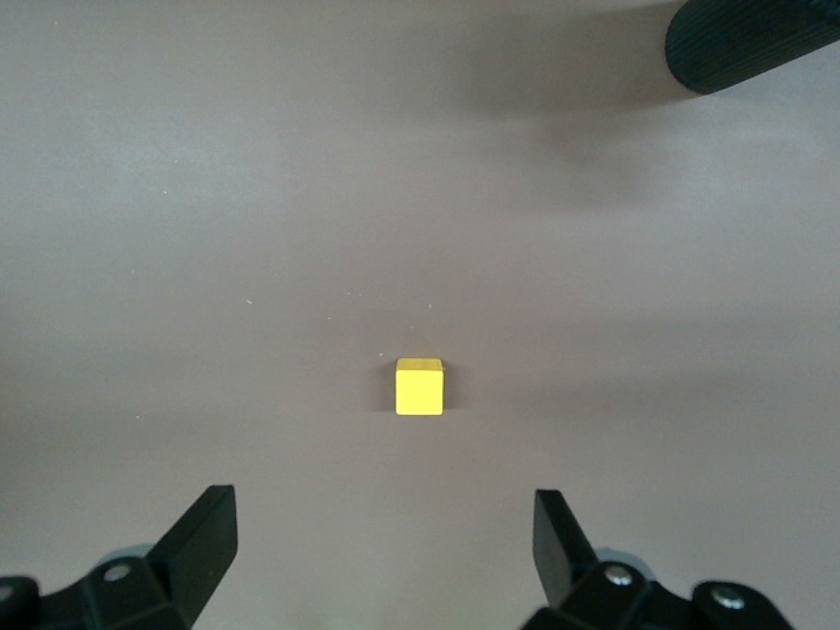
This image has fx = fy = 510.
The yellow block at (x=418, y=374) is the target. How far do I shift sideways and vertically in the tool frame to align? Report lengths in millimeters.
9 mm to the right, 43 mm down
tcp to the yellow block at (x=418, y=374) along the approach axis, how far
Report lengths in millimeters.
363 mm
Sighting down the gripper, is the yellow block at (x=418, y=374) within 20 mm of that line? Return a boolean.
false
